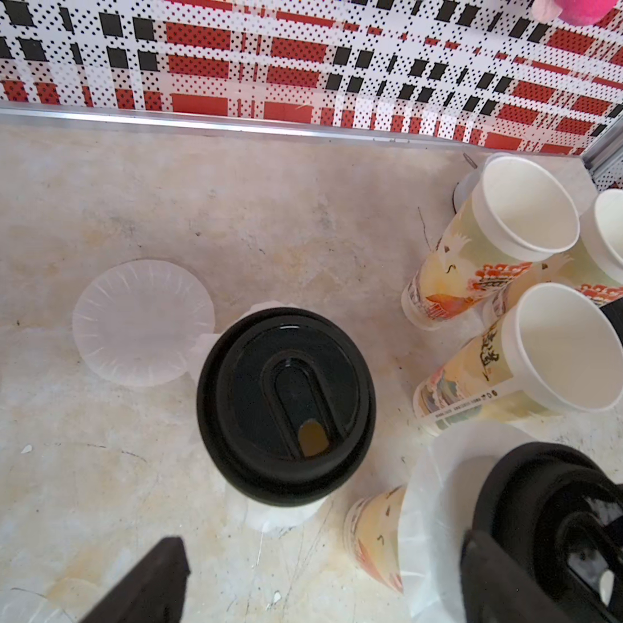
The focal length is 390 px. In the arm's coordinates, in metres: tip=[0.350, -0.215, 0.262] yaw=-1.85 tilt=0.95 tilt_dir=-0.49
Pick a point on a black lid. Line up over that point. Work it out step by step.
Black lid: pixel (288, 411)
Where the gripper would land: (237, 542)
Gap right in the picture ≈ 0.002 m
Gap up in the picture ≈ 0.052 m
Picture right, in the arm's axes = (cos(yaw), sin(yaw)) = (cos(-1.85), sin(-1.85)) = (-0.276, -0.961)
Picture up, in the arm's axes = (-sin(yaw), cos(yaw)) = (0.961, -0.276)
Move = gap right × picture right + gap up × picture up = 0.002 × (-0.276, -0.961) + 0.052 × (0.961, -0.276) = (0.049, -0.016) m
Goal = tip + move = (0.350, -0.215) + (0.049, -0.016) = (0.399, -0.231) m
Length of the move = √(0.049² + (-0.016)²) = 0.052 m
Lined up before the move (within 0.02 m)? 0.052 ≥ 0.02, so no
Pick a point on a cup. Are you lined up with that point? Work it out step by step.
Cup: pixel (534, 203)
Where the gripper would land: (237, 542)
Gap right in the picture ≈ 0.214 m
Gap up in the picture ≈ 0.242 m
Picture right, in the arm's axes = (cos(yaw), sin(yaw)) = (cos(-1.85), sin(-1.85)) = (-0.276, -0.961)
Picture up, in the arm's axes = (-sin(yaw), cos(yaw)) = (0.961, -0.276)
Move = gap right × picture right + gap up × picture up = 0.214 × (-0.276, -0.961) + 0.242 × (0.961, -0.276) = (0.173, -0.272) m
Goal = tip + move = (0.350, -0.215) + (0.173, -0.272) = (0.523, -0.487) m
Length of the move = √(0.173² + (-0.272)²) = 0.322 m
Lined up (within 0.02 m)? 0.322 ≥ 0.02, so no
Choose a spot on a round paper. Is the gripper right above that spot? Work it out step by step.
Round paper: pixel (143, 312)
Where the gripper would land: (237, 542)
Gap right in the picture ≈ -0.103 m
Gap up in the picture ≈ 0.178 m
Picture right, in the arm's axes = (cos(yaw), sin(yaw)) = (cos(-1.85), sin(-1.85)) = (-0.276, -0.961)
Picture up, in the arm's axes = (-sin(yaw), cos(yaw)) = (0.961, -0.276)
Move = gap right × picture right + gap up × picture up = -0.103 × (-0.276, -0.961) + 0.178 × (0.961, -0.276) = (0.199, 0.050) m
Goal = tip + move = (0.350, -0.215) + (0.199, 0.050) = (0.549, -0.165) m
Length of the move = √(0.199² + 0.050²) = 0.205 m
Lined up (within 0.02 m)? 0.205 ≥ 0.02, so no
